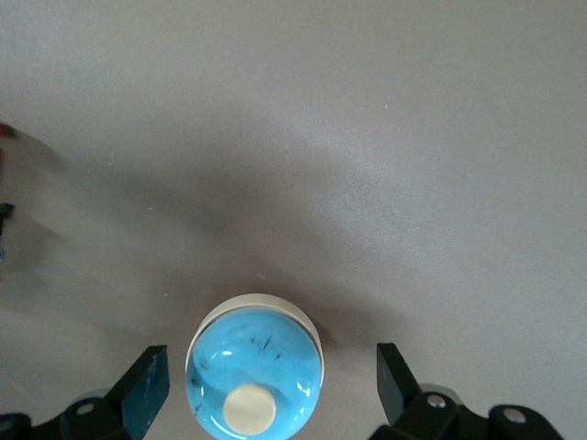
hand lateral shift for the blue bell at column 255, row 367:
0.5 centimetres left
